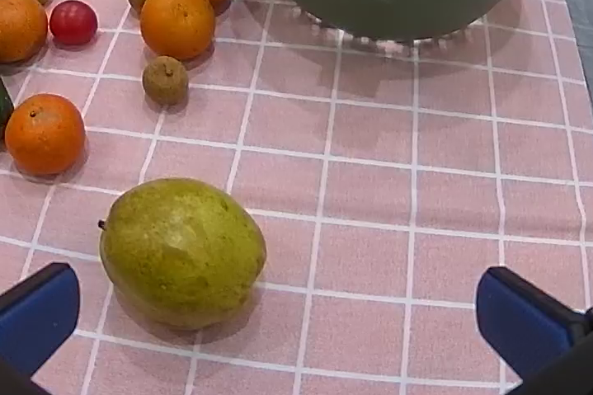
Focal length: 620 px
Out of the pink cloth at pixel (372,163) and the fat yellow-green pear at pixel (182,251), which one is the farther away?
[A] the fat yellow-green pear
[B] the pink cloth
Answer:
[B] the pink cloth
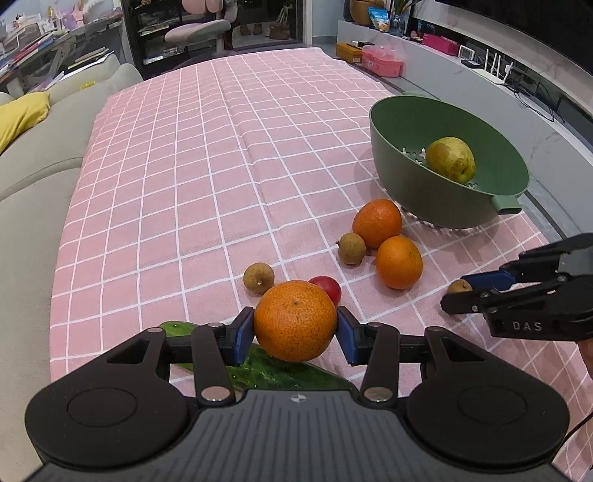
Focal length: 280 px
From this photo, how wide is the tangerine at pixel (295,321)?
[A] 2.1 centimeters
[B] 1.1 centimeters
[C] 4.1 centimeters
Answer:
[C] 4.1 centimeters
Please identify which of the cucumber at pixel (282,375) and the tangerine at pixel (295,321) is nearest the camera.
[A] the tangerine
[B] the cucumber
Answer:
[A] the tangerine
